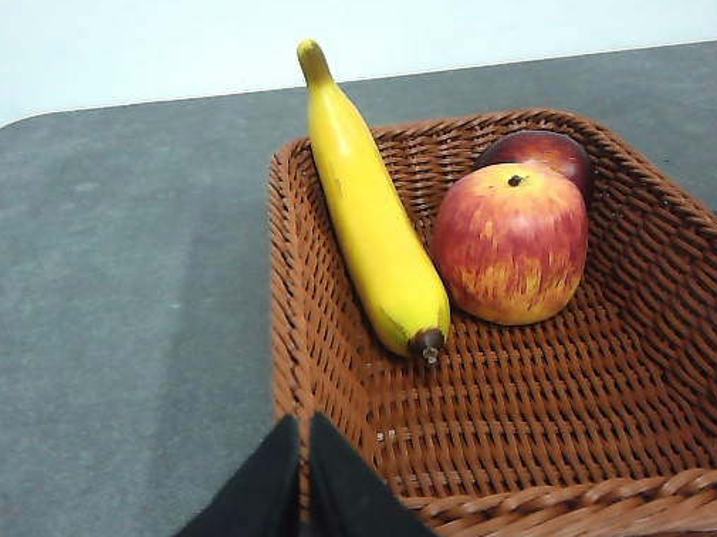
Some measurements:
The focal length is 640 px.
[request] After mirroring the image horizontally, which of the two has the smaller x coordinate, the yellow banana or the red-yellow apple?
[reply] the red-yellow apple
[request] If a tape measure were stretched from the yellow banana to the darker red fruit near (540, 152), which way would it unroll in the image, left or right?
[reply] right
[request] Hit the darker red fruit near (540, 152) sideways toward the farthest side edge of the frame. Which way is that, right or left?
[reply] left
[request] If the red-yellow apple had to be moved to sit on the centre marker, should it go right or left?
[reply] left
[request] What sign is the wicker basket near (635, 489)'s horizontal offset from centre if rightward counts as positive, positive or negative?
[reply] positive
